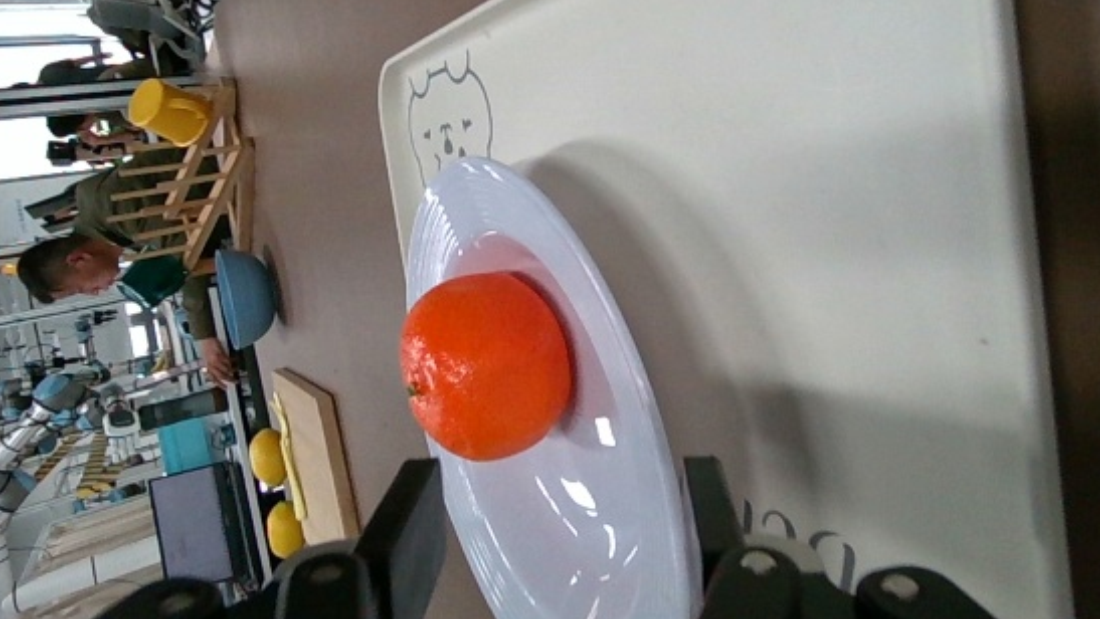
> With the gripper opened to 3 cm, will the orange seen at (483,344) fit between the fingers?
Nope
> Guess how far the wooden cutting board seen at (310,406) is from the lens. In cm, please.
83.3
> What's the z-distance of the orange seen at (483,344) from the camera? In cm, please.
29.1
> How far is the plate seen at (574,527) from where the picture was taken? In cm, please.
34.6
